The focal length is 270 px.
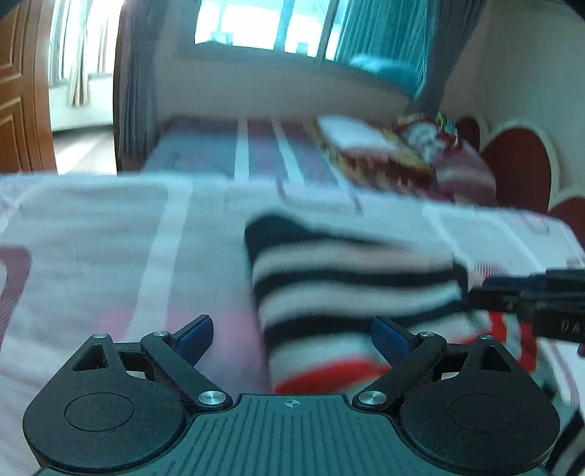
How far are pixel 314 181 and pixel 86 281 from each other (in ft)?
3.171

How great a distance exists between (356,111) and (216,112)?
0.933 meters

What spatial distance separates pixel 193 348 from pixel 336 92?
187.0 centimetres

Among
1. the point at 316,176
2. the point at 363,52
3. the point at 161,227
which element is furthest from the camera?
the point at 363,52

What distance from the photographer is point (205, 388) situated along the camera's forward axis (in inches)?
2.68

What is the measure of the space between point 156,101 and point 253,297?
1.694m

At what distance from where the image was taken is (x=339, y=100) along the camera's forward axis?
1611mm

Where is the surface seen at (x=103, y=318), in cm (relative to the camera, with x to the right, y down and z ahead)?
(-13.2, 4.4, 15.3)

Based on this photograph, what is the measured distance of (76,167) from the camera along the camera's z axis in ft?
5.835

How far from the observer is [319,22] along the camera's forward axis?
1.295 meters

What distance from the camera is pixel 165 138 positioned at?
1.141 m

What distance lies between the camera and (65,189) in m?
0.244

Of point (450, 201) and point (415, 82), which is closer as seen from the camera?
point (450, 201)

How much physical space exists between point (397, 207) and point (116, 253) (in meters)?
0.354

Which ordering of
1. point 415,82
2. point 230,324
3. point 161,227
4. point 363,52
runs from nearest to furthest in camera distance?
point 230,324 < point 161,227 < point 415,82 < point 363,52

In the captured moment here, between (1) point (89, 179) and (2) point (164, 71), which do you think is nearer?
(1) point (89, 179)

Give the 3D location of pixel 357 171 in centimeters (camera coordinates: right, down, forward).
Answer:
(28.3, -36.8, 115.9)

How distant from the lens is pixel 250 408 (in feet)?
0.201

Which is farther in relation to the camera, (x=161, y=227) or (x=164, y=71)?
(x=164, y=71)

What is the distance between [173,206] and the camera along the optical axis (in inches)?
10.35

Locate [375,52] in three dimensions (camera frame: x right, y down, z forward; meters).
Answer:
(0.920, -2.257, 2.363)

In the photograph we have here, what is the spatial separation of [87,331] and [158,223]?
0.128 m

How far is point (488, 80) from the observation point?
1328mm
